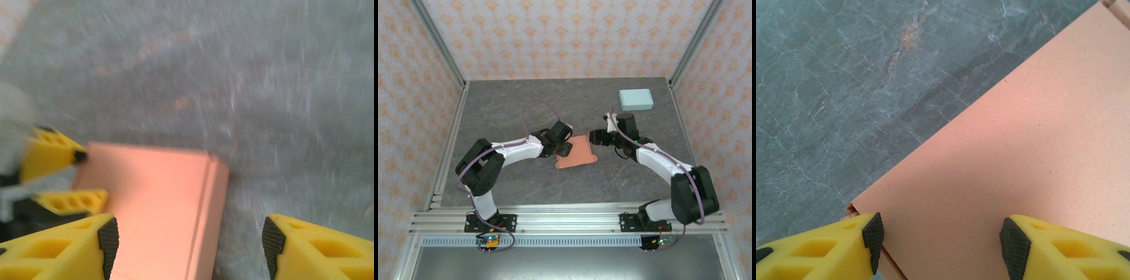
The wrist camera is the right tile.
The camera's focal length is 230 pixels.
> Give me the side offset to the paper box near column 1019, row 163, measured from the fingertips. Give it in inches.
1.3 inches to the right
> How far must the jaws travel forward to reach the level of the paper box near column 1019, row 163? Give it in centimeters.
1.6 centimeters
